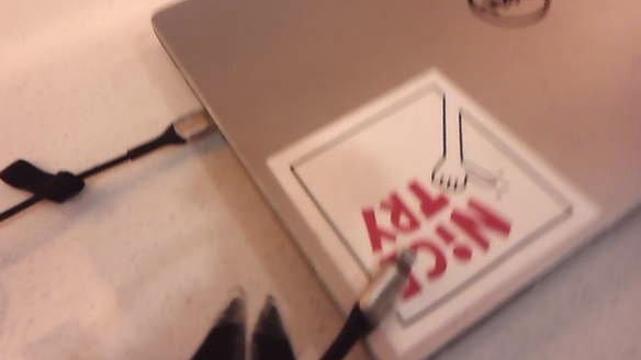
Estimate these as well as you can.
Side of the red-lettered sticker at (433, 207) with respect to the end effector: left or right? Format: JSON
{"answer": "right"}
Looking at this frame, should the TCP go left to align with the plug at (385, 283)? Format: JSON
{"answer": false}
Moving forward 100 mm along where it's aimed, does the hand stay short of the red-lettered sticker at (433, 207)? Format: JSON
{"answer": false}
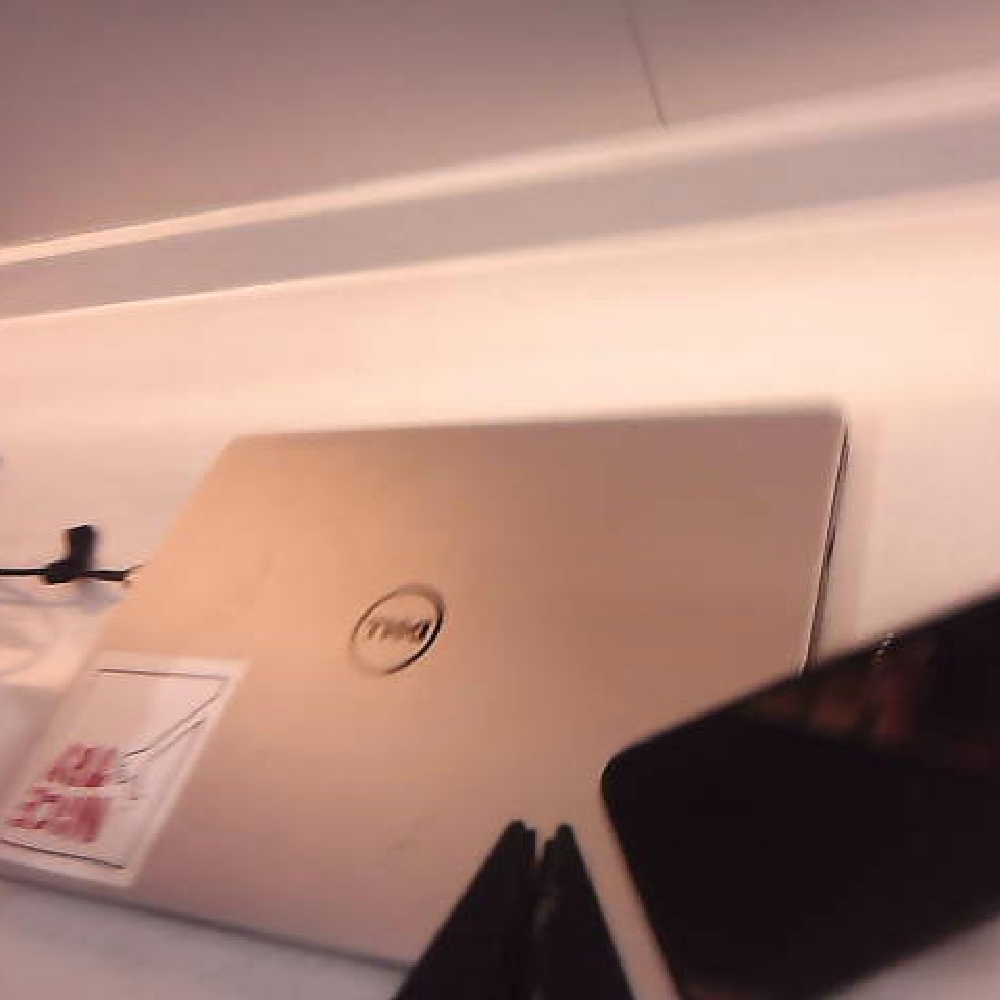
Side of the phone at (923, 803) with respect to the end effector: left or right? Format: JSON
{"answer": "right"}
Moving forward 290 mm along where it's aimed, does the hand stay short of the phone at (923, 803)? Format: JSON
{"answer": false}
